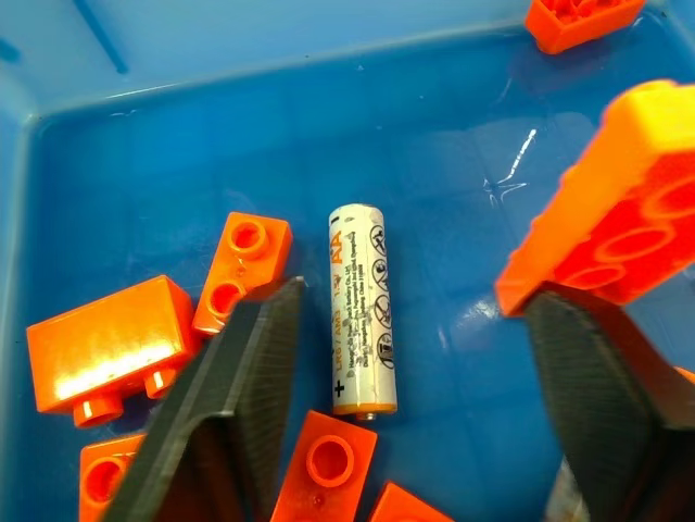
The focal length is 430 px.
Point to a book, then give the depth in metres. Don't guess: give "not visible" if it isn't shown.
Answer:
not visible
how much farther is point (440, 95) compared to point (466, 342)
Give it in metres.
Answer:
I'd say 0.032 m.
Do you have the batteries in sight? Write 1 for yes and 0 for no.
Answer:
1
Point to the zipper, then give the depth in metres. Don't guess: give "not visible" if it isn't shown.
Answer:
not visible
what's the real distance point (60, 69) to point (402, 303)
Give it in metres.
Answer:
That's roughly 0.126 m.
